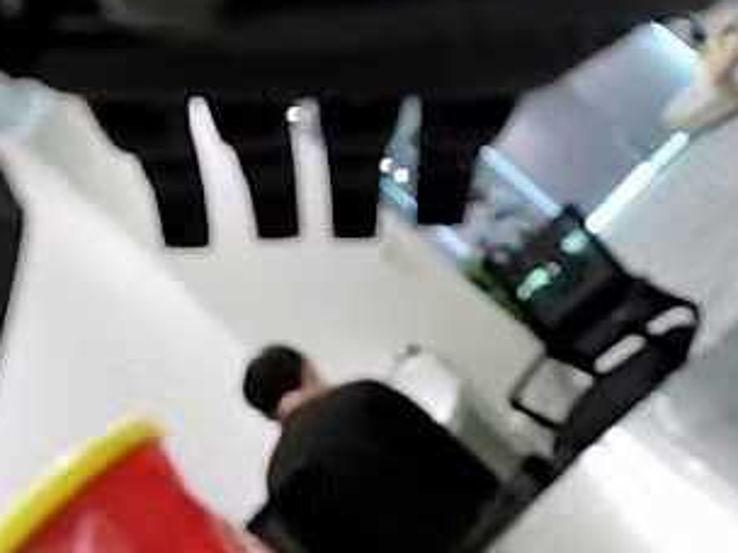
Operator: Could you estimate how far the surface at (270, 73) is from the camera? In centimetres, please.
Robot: 7.2 cm
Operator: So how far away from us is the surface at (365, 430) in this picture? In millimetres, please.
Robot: 1411 mm
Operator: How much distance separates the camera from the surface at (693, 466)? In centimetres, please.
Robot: 39.5 cm
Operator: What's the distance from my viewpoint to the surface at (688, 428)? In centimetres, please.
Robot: 44.2 cm
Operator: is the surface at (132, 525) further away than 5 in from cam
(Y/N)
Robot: Y
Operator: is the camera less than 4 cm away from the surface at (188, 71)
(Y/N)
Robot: N
